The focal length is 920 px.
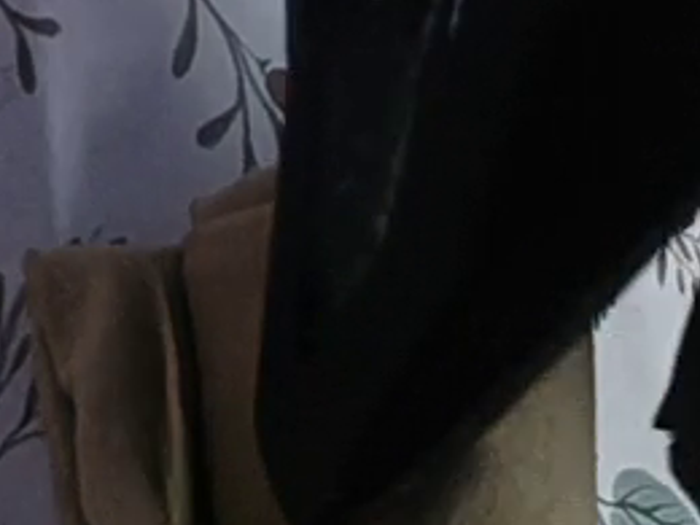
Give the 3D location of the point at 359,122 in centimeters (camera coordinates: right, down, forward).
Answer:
(0.1, -1.2, 7.5)

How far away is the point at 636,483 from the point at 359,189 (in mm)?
101

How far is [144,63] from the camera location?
4.54 inches

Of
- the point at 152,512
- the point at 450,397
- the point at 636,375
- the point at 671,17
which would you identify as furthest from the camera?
the point at 636,375

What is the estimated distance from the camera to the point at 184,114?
0.385ft

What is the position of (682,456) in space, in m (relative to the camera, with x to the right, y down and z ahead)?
(0.041, 0.025, 0.109)

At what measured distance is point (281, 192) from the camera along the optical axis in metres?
0.078

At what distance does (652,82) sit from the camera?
0.132ft

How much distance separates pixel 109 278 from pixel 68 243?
11 millimetres

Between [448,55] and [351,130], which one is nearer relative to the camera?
[448,55]

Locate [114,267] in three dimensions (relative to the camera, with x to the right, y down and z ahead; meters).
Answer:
(-0.025, 0.001, 0.097)

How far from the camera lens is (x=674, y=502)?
0.517ft

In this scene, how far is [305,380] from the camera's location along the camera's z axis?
7.4cm

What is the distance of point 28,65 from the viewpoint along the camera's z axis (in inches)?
4.16

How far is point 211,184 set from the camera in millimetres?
117

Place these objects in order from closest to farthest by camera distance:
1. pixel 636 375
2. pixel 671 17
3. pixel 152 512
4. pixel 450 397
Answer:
pixel 671 17
pixel 450 397
pixel 152 512
pixel 636 375

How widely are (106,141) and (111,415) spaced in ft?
0.120

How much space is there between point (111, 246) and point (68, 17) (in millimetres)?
30

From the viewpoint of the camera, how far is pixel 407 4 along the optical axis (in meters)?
0.075

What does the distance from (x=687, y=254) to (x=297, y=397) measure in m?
0.129

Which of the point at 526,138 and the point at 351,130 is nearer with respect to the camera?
the point at 526,138

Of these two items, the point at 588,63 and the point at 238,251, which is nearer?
the point at 588,63
